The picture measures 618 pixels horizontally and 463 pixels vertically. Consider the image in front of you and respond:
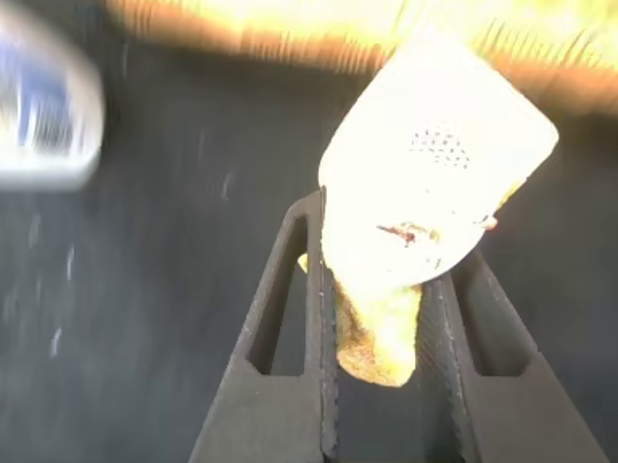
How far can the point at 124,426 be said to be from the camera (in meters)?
0.255

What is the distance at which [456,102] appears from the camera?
0.080 meters

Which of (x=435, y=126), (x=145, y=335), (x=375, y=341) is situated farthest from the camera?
(x=145, y=335)

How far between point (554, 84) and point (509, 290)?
3.48 inches

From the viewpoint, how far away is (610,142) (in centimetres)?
21.7

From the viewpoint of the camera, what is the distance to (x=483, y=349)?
90 mm

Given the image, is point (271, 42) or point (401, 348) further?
point (271, 42)

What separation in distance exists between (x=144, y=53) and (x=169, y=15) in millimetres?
27

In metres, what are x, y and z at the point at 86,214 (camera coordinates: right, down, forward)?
(-0.105, -0.008, 0.250)

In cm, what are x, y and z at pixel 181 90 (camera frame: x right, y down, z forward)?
(-5.8, -6.4, 23.9)

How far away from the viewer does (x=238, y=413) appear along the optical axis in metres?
0.074

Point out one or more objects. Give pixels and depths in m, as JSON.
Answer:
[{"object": "slice", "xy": [438, 142], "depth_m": 0.081}]

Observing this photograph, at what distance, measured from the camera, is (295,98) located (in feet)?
0.765

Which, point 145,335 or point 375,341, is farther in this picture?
point 145,335

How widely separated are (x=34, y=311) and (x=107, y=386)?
0.051m

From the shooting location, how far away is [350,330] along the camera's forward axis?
0.104 meters

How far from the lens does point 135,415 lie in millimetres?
254

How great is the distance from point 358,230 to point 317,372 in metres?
0.024
